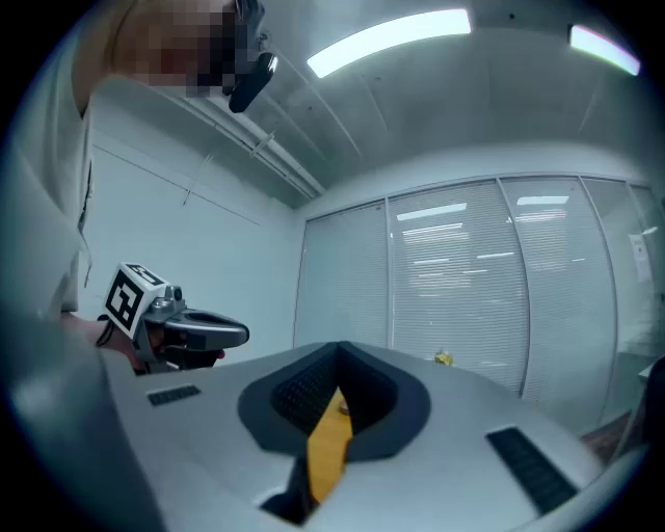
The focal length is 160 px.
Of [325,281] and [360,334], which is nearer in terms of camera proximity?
[360,334]

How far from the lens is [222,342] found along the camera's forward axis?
0.492 ft

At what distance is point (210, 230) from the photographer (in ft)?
4.044

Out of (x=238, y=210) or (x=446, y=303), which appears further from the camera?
(x=238, y=210)

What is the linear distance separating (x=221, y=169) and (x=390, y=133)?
2.120 meters

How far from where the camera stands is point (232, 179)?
144.3cm

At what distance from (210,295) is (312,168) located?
7.615ft

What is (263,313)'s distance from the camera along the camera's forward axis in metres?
1.555

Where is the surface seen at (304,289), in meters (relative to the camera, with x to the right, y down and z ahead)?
(-0.358, 0.294, 1.777)

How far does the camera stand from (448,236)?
3.626 ft

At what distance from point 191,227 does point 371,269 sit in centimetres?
169.3

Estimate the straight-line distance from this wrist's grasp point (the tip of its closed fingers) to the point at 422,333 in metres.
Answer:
1.248

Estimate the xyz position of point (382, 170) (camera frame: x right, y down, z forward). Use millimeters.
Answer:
(538, -1068, 1602)

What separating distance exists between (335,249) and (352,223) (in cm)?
34.1

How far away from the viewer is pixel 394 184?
4.861 ft

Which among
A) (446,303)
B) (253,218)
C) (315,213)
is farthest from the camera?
(315,213)

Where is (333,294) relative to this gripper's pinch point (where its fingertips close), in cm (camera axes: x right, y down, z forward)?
(-2.2, 25.6, 145.6)

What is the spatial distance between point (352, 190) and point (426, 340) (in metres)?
1.703

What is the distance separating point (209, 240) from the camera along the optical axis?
1.218 meters

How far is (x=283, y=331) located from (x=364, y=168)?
2202 millimetres

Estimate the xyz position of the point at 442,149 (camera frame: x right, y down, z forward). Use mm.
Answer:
(1130, -1226, 1253)

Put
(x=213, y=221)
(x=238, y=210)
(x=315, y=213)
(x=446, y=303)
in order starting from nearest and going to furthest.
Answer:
(x=446, y=303)
(x=213, y=221)
(x=238, y=210)
(x=315, y=213)

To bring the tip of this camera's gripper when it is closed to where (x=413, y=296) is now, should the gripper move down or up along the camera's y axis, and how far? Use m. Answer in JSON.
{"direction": "down", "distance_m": 0.207}

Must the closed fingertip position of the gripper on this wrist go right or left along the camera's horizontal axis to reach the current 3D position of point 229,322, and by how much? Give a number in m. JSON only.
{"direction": "left", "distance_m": 0.137}

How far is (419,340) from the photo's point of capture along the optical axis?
1.048m

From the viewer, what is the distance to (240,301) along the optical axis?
138.6cm
